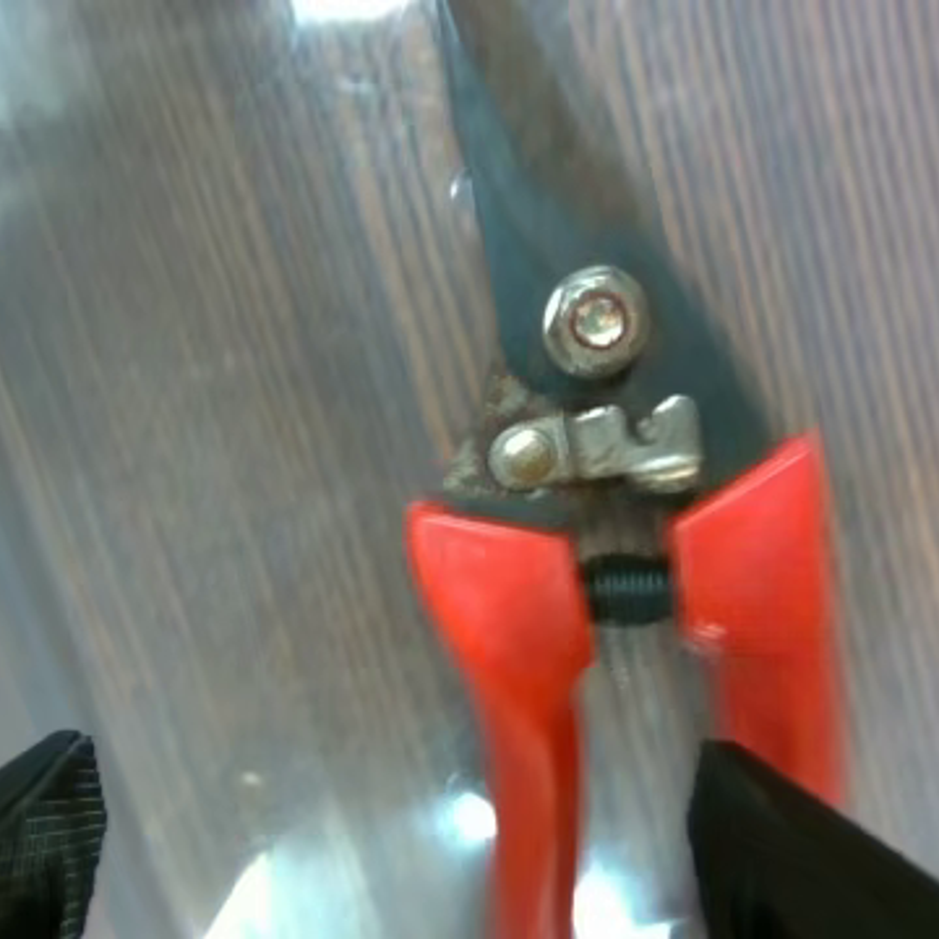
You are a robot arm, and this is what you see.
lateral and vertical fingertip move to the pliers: Right by 29mm and up by 33mm
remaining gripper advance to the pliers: 26mm
